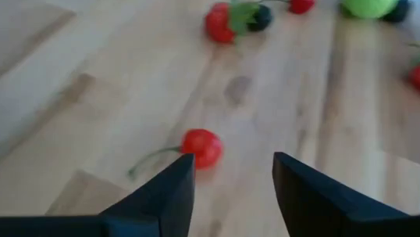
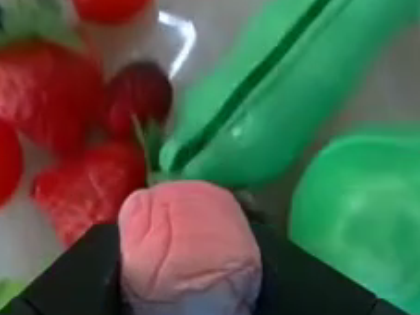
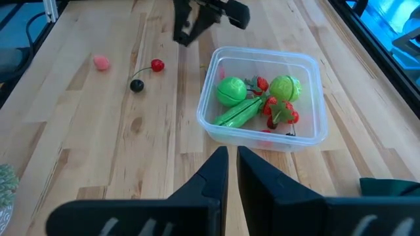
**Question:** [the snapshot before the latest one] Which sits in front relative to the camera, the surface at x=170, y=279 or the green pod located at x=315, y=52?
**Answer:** The surface at x=170, y=279 is in front.

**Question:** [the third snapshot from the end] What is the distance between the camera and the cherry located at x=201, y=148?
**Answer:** I'd estimate 14.1 centimeters.

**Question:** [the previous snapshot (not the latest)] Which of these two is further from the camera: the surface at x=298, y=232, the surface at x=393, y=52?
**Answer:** The surface at x=393, y=52, I'd say.

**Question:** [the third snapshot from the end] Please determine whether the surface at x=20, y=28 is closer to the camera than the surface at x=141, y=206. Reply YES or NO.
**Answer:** NO

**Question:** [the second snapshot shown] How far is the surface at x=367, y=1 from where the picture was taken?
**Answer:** The depth is 14.5 centimeters.

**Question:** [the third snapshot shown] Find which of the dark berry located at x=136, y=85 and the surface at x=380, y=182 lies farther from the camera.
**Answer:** The more distant is the dark berry located at x=136, y=85.

